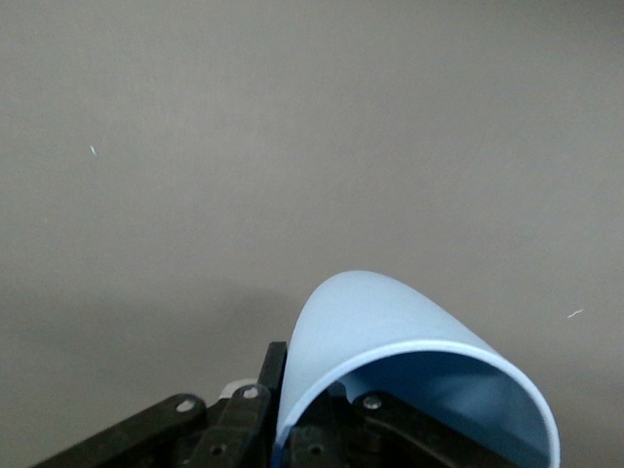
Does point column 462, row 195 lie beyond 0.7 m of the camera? No
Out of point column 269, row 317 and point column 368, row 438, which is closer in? Point column 368, row 438
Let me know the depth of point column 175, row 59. 0.34 m
